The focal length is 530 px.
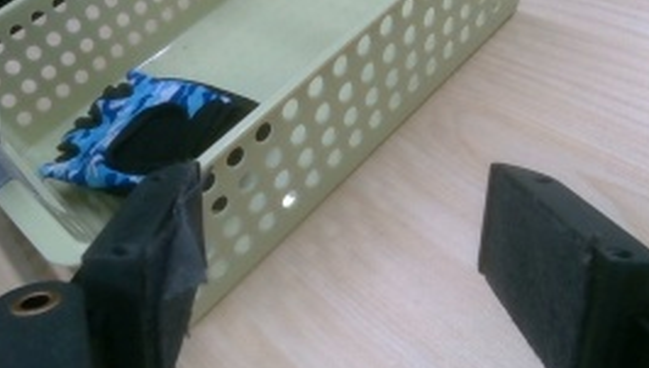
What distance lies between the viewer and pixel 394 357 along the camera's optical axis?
0.216 m

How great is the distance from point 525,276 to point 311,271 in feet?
0.532

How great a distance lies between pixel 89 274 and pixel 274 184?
163 mm

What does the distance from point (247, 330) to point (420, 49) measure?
0.506ft

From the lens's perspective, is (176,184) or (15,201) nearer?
(176,184)

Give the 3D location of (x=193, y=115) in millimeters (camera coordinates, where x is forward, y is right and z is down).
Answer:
(290, -73, -38)

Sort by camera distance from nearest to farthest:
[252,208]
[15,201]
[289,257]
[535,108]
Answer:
1. [15,201]
2. [252,208]
3. [289,257]
4. [535,108]

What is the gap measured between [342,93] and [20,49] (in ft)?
0.696

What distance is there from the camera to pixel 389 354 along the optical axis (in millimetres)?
217

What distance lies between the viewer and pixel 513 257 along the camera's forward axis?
9.5 centimetres

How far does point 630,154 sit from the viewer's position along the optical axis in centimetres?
24.8

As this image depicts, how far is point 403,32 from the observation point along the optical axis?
24.0cm

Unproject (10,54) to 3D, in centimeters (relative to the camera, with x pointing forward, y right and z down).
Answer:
(30.7, -19.0, -7.8)

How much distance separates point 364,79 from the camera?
9.39 inches

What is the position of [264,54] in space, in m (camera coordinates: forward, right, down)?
(0.350, -0.040, -0.087)

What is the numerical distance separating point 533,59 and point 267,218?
17.4cm

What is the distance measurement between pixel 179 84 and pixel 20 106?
109 mm

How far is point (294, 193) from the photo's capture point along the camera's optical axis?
0.243 m

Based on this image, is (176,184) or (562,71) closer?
(176,184)

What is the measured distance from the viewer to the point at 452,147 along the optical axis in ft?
0.891

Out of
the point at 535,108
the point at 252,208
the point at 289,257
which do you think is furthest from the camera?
the point at 535,108

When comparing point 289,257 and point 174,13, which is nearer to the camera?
point 289,257

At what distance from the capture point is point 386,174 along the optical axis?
27.0 cm
